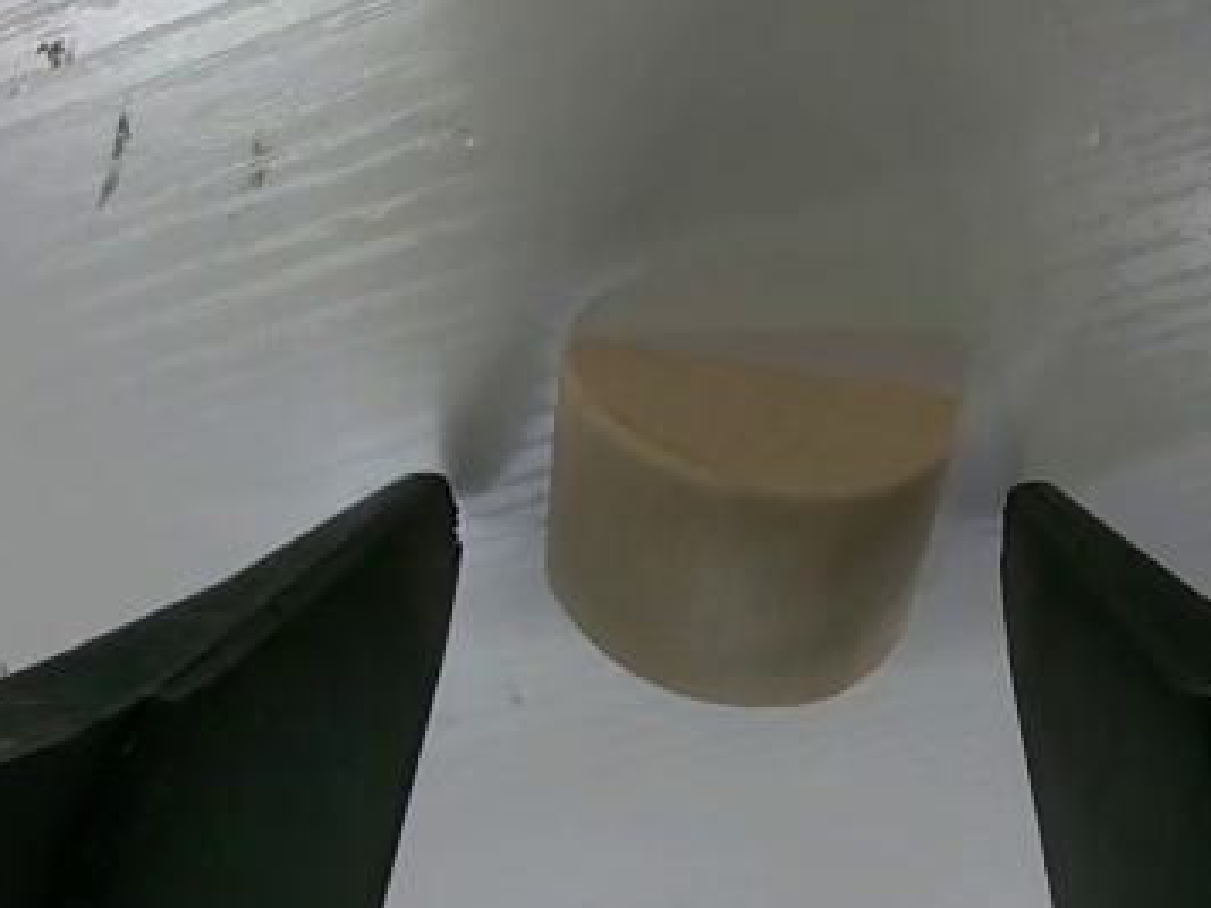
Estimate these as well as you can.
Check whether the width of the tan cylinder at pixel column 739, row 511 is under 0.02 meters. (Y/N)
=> N
